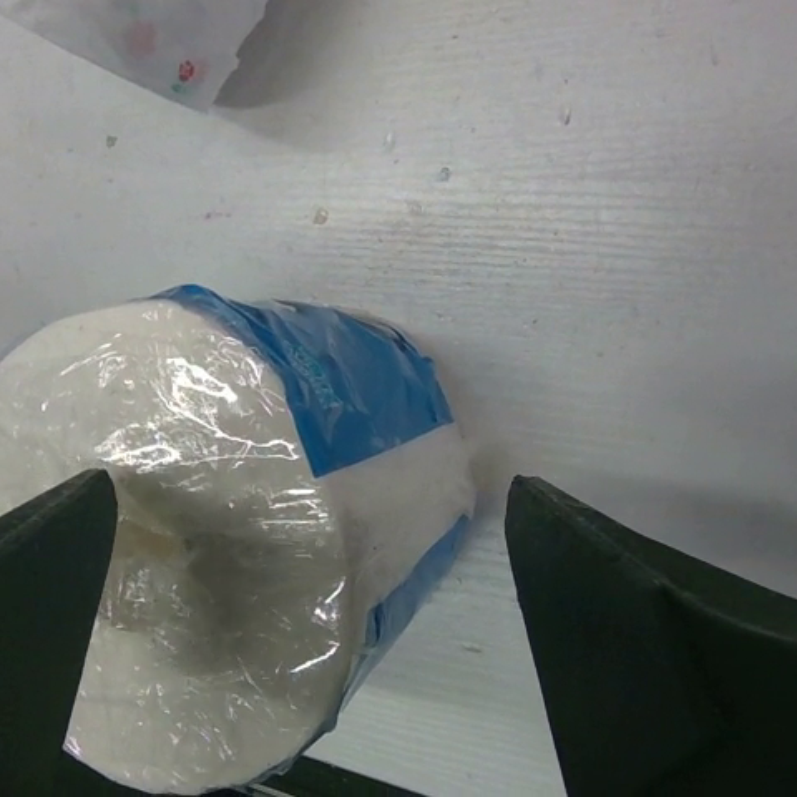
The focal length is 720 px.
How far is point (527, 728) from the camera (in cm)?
22.8
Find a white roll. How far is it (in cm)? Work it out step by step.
Location: (258, 414)
Edge pixels: (114, 307), (336, 716)
Span in pixels = √((336 − 114)² + (716 − 307)²) = 465 px
Real span ≈ 9.4 cm
Distance = focal length × real span / span in pixels = 720 × 9.4 / 465 = 14.6 cm
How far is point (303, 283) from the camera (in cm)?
24.5
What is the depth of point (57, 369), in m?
0.16
